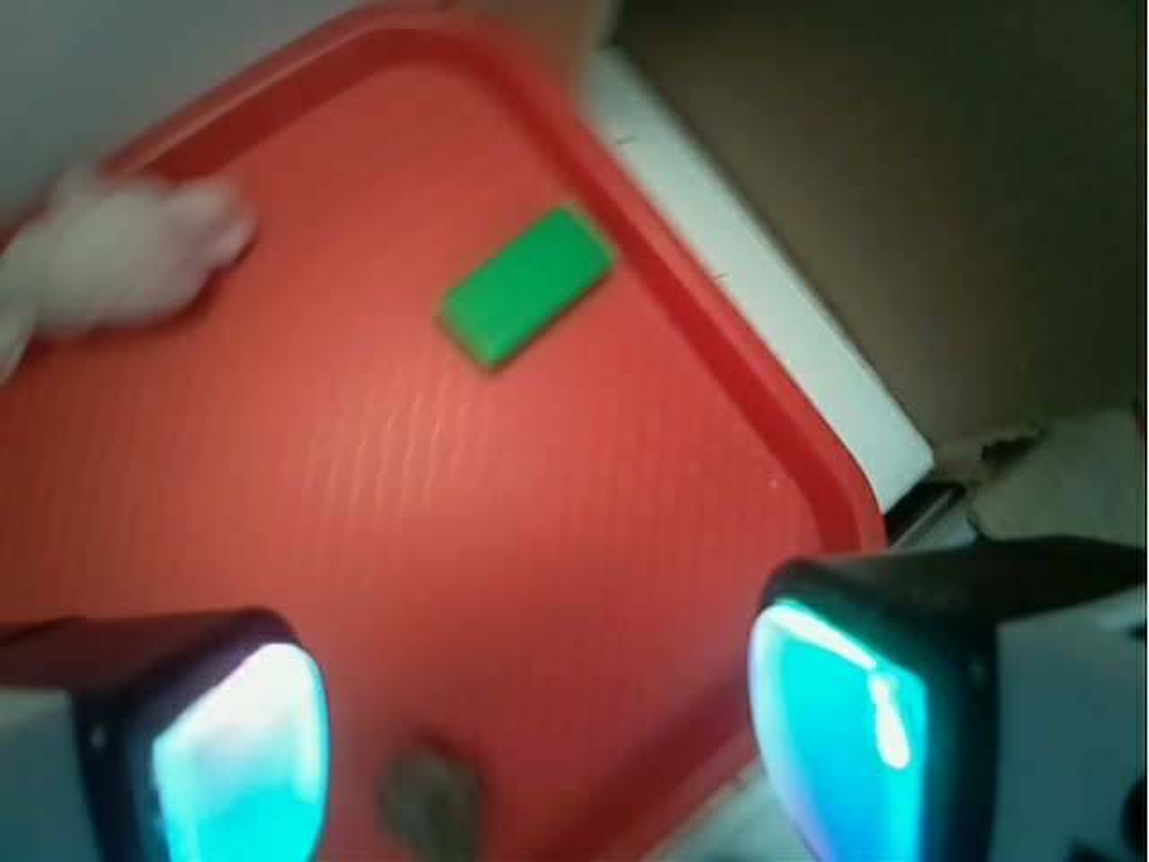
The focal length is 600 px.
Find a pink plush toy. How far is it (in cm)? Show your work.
Position in the image: (117, 252)
Endpoints: (75, 170), (137, 324)
Span in pixels = √((137 - 75)² + (324 - 170)²) = 166 px
Actual span ≈ 5.3 cm
Distance from the camera = focal length · actual span / span in pixels = 600 · 5.3 / 166 = 19.2 cm
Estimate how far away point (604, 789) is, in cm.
20.3
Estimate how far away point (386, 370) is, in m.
0.21
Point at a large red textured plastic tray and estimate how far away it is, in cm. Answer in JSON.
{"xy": [521, 557], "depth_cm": 21.0}
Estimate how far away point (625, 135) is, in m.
0.24
